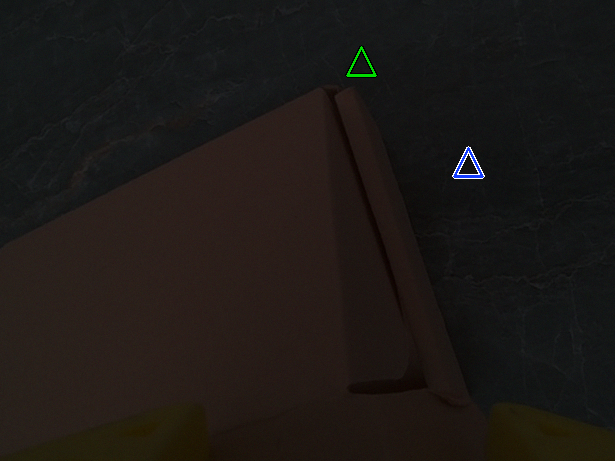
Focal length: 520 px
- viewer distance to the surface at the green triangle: 203 millimeters
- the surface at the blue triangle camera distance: 178 millimeters
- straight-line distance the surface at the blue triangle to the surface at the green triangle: 61 millimeters
